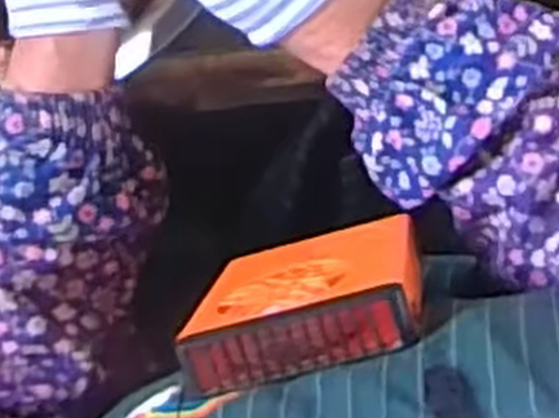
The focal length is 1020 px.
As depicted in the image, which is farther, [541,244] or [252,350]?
[541,244]

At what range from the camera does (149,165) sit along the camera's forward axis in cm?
47.5

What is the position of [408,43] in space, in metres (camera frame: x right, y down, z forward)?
(0.053, -0.068, 0.419)

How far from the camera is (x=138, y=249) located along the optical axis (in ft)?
1.59

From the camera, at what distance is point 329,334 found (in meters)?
0.37

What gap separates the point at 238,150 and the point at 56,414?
0.42m

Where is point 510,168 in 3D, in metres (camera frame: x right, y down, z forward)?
(0.093, -0.016, 0.414)

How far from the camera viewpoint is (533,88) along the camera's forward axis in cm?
41.5

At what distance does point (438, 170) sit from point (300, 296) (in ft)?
0.28

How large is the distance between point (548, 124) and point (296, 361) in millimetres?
142

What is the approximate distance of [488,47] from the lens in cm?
41.0

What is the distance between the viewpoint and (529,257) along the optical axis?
423 mm

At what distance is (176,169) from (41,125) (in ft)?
1.38

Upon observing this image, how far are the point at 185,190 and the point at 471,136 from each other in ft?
1.55

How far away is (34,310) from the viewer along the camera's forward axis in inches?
17.53

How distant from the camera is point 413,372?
1.115 feet

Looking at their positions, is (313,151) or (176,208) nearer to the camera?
(313,151)

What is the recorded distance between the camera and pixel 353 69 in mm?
428

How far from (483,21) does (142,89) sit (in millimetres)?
236

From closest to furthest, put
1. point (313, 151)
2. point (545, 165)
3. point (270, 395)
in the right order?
point (270, 395), point (545, 165), point (313, 151)

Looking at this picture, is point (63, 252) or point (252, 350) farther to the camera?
point (63, 252)

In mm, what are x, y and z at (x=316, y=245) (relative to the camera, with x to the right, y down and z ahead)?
(16, 16, 441)

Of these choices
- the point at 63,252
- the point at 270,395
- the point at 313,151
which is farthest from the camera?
the point at 313,151
